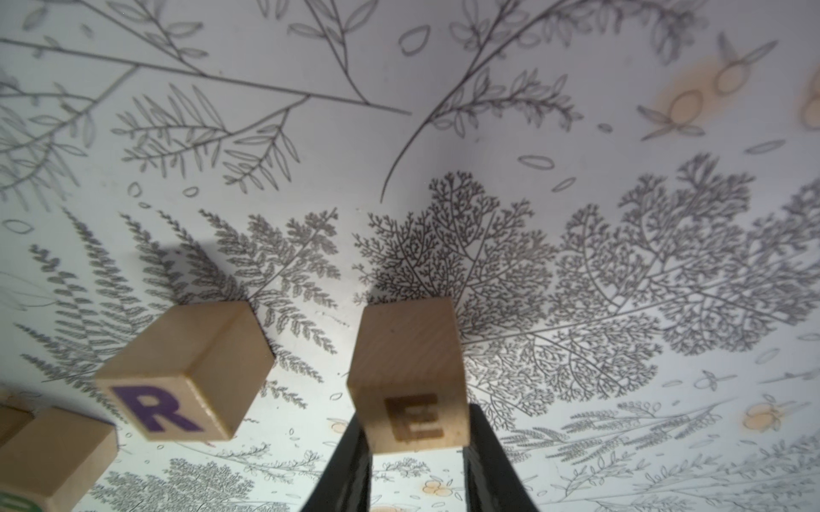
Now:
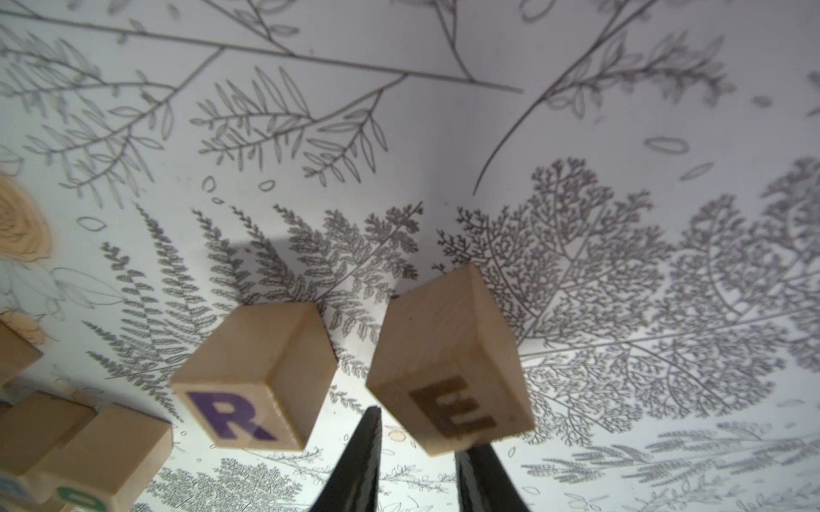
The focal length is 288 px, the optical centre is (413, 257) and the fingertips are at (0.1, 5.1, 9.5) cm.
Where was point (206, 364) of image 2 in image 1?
[131, 359]
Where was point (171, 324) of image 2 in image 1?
[107, 325]
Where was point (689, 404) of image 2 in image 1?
[591, 387]
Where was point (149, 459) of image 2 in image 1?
[91, 461]
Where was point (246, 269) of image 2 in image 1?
[178, 270]
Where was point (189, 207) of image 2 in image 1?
[117, 211]
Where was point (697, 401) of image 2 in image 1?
[597, 384]
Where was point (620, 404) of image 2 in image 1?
[534, 390]
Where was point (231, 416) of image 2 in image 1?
[156, 409]
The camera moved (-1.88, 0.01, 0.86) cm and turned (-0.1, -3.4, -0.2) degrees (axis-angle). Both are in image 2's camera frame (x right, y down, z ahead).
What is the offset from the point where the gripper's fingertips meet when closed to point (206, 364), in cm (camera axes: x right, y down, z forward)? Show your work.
Match in image 1: (131, 359)
Lens distortion: small
Corrected for the turn = (131, 359) rotated by (0.1, 3.4, 0.2) degrees = (162, 352)
Parallax in x = 162 - 206 = -44 px
Pixels from centre = 162 - 413 = -251 px
Depth = (focal length * move right - pixels from centre * move ahead) / parallax = (288 * (-1.88) - (-251) * 0.86) / (-44) = (-541.44 - (-215.86)) / (-44) = -325.58 / (-44) = 7.4 cm
Right of the camera ≈ -5.4 cm
Down from the camera ≈ 2.6 cm
Offset = (right, down, depth) - fingertips = (-5.4, 2.6, 7.4) - (0.1, 5.1, 9.5) = (-5.5, -2.5, -2.1) cm
Between the fingers? no
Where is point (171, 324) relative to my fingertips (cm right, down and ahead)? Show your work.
Match in image 1: (107, 325)
Lens distortion: small
Corrected for the turn = (107, 325) rotated by (0.1, 3.4, 0.2) degrees = (141, 320)
Parallax in x = 141 - 171 = -30 px
Pixels from centre = 141 - 413 = -272 px
Depth = (focal length * move right - pixels from centre * move ahead) / parallax = (288 * (-1.88) - (-272) * 0.86) / (-30) = (-541.44 - (-233.92)) / (-30) = -307.52 / (-30) = 10.3 cm
Right of the camera ≈ -8.8 cm
Down from the camera ≈ 2.2 cm
Offset = (right, down, depth) - fingertips = (-8.8, 2.2, 10.3) - (0.1, 5.1, 9.5) = (-8.9, -2.9, 0.8) cm
Between the fingers? no
